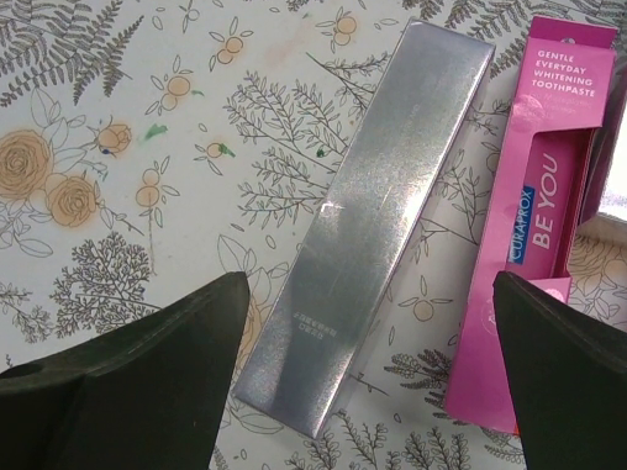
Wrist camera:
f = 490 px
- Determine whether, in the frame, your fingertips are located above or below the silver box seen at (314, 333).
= above
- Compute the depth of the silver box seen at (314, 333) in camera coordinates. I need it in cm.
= 18.2
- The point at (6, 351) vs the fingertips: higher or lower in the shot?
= lower
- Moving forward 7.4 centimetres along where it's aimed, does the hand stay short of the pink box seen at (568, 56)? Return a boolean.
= true
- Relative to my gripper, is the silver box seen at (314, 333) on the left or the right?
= left
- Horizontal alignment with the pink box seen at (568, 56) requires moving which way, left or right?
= right
